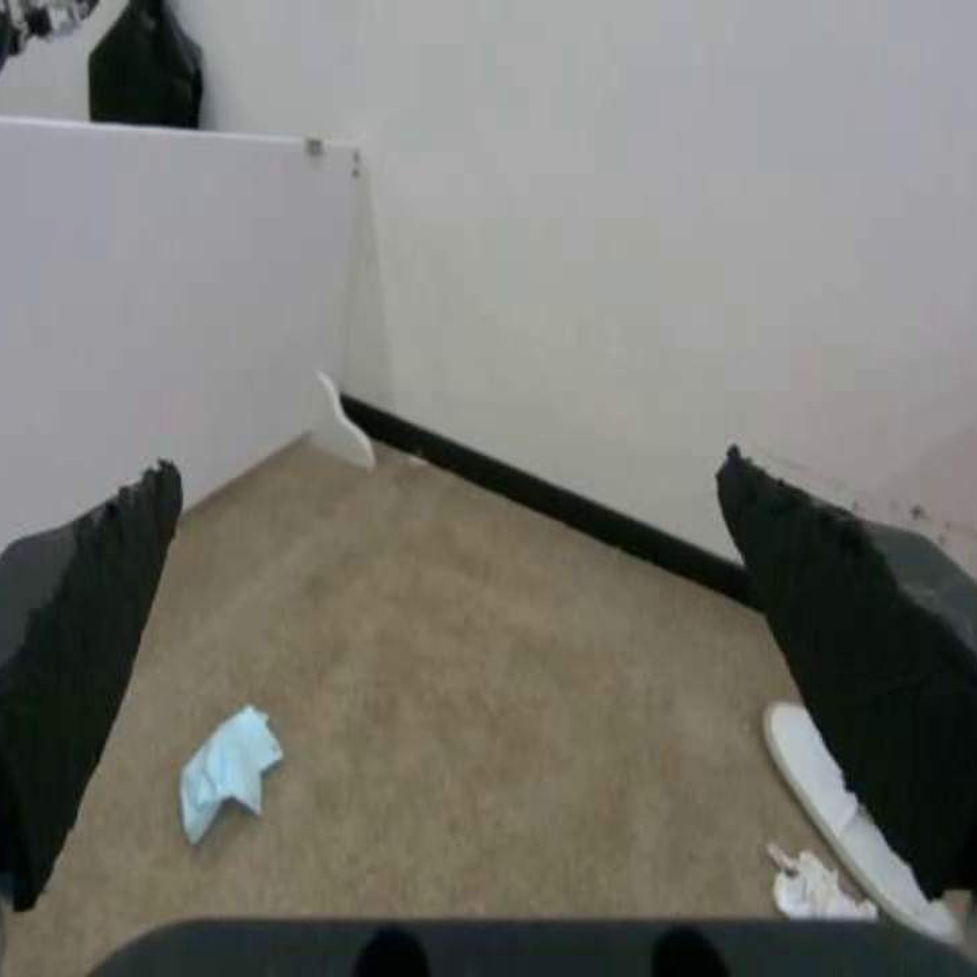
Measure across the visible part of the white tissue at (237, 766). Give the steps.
Real span ≈ 10.6 cm
Opposite edges: (179, 794), (280, 747)
Apparent span = √((280 - 179)² + (794 - 747)²) = 111 px
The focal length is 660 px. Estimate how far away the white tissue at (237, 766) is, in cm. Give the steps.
Distance from the camera = focal length · real span / apparent span = 660 · 10.6 / 111 = 63.0 cm
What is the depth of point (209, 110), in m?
1.33
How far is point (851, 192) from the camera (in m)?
0.92
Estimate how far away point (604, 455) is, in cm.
116.0
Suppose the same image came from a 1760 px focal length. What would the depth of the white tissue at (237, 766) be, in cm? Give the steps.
Distance from the camera = focal length · real span / apparent span = 1760 · 10.6 / 111 = 168.1 cm
